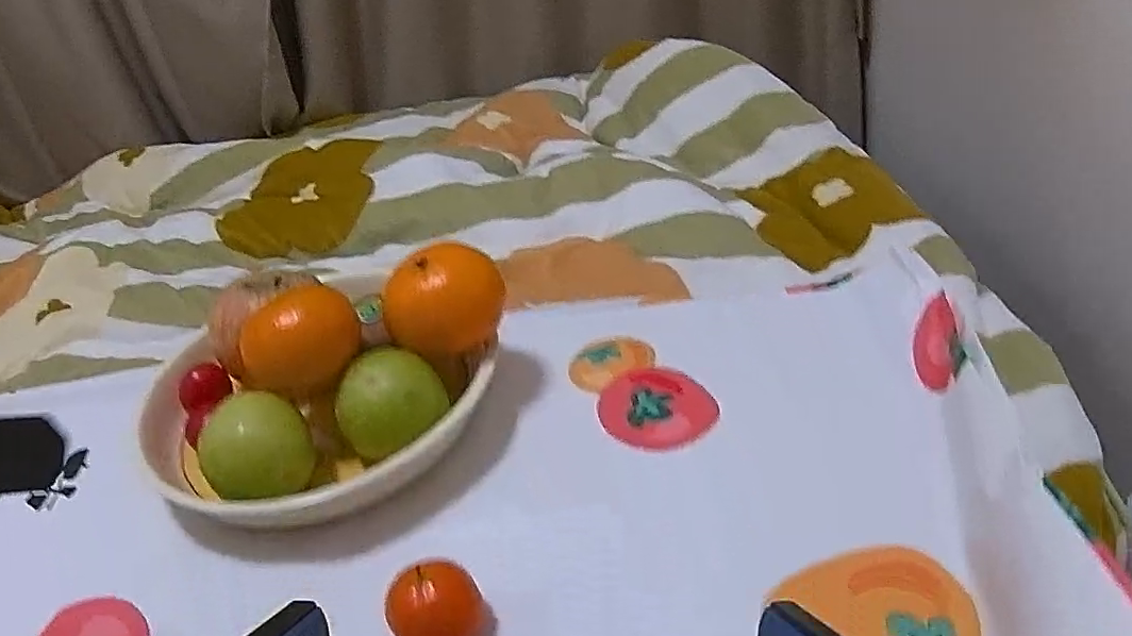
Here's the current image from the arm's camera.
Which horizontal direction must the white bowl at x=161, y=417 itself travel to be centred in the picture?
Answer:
right
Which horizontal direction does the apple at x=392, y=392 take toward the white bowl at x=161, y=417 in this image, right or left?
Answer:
left
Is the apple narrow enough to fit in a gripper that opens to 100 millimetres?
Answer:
yes
